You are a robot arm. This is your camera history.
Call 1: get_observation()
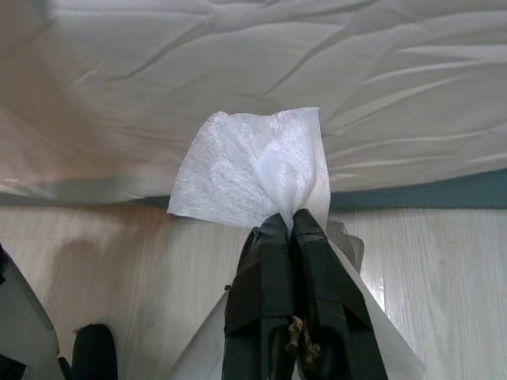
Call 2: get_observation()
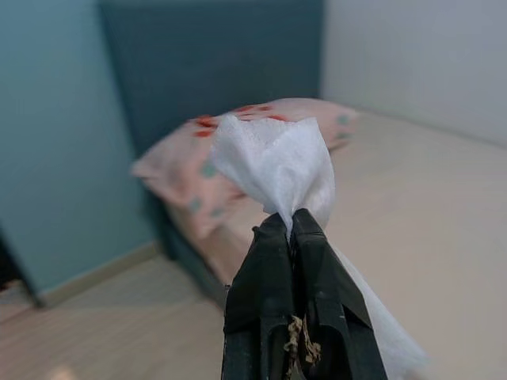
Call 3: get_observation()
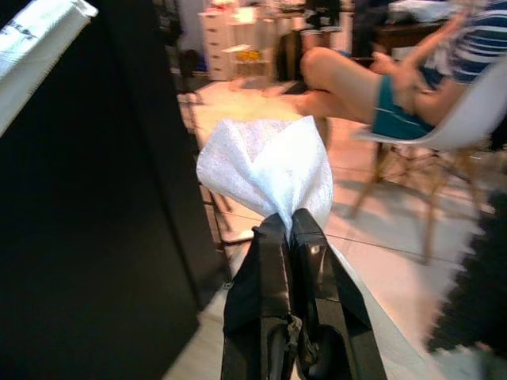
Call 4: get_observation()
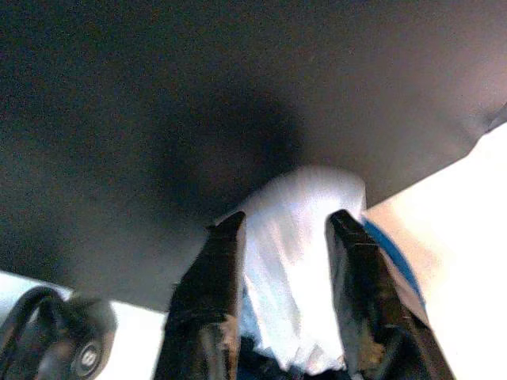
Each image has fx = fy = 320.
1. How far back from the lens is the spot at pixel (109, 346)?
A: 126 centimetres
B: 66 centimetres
B
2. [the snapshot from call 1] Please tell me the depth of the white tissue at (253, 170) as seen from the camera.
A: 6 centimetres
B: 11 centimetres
B
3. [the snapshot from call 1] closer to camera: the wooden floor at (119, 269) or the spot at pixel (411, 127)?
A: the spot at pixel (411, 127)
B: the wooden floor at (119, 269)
A
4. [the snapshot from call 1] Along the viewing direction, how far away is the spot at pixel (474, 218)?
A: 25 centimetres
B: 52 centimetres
B
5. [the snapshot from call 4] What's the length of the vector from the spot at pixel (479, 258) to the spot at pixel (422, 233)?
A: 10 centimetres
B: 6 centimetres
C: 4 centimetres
A
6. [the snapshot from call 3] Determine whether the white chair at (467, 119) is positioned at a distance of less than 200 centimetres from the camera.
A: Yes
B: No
A
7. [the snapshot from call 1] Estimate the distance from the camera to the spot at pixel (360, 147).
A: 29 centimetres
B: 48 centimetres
A
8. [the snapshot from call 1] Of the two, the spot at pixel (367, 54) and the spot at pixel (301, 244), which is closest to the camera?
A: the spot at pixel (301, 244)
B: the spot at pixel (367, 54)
A
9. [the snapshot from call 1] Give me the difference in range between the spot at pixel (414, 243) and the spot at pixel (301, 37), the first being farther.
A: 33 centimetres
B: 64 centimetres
A
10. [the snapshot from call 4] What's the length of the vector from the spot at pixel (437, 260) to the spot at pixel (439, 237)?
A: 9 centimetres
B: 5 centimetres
B
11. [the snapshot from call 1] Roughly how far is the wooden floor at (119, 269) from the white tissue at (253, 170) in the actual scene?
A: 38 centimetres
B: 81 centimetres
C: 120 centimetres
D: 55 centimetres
D
